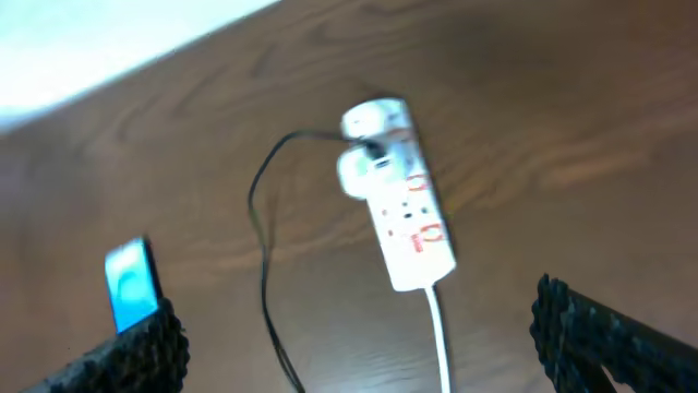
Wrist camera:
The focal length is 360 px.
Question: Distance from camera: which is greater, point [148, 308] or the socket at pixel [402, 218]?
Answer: point [148, 308]

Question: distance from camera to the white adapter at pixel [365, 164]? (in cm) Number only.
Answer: 34.8

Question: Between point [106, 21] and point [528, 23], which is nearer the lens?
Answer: point [528, 23]

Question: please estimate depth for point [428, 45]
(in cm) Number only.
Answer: 41.4

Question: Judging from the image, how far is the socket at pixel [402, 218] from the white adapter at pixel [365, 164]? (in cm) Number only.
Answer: 6.8

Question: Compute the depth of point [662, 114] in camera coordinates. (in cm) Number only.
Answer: 33.3

